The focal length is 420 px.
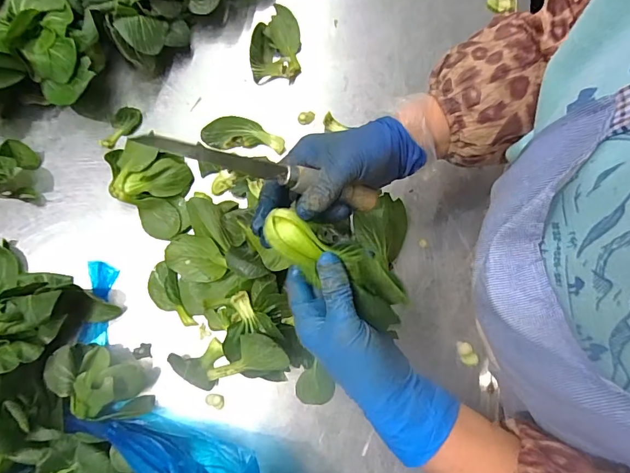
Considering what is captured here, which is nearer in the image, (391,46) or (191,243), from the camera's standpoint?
(191,243)

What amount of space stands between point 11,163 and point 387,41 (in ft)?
1.580

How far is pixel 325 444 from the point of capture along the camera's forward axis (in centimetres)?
44.1

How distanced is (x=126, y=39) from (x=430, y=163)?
37.2 cm

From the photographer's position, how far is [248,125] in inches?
20.20

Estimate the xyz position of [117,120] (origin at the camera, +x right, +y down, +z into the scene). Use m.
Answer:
(-0.246, -0.145, 0.514)

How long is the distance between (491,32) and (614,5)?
11.5cm

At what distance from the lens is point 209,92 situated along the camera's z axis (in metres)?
0.528

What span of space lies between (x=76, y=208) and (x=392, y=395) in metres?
0.419

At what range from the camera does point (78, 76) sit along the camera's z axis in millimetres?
465

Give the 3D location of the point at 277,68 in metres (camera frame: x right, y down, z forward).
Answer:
(-0.048, -0.213, 0.531)

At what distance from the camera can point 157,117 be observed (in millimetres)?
519

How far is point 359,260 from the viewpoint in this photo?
0.304 m

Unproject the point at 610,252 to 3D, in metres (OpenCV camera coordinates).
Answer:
(0.151, 0.008, 0.221)

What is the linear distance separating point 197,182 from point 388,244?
0.789 feet

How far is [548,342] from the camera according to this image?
0.769 ft

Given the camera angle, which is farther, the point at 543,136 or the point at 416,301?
the point at 416,301

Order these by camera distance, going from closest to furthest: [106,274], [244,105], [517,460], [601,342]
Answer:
[601,342], [517,460], [106,274], [244,105]

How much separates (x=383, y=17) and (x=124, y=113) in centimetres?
35.4

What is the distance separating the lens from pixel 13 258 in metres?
0.472

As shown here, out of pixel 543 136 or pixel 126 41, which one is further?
pixel 126 41

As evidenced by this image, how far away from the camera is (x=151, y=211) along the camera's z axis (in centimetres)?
48.6

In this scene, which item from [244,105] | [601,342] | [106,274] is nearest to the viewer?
[601,342]
